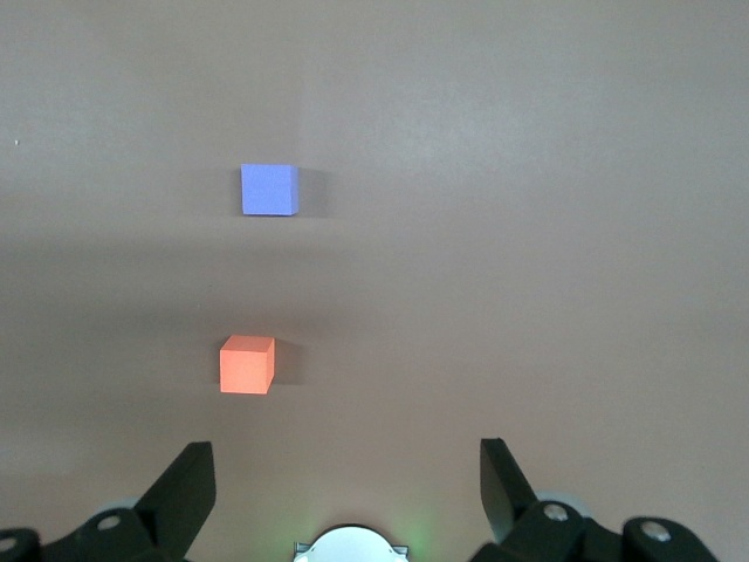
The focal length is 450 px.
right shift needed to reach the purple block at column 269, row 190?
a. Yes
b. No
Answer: b.
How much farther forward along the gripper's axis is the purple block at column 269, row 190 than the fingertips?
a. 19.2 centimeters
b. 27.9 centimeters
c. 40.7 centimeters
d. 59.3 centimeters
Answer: c.
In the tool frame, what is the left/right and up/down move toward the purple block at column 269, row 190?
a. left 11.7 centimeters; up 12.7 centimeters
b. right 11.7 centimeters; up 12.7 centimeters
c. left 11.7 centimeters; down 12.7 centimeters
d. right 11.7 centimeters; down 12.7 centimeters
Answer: a.
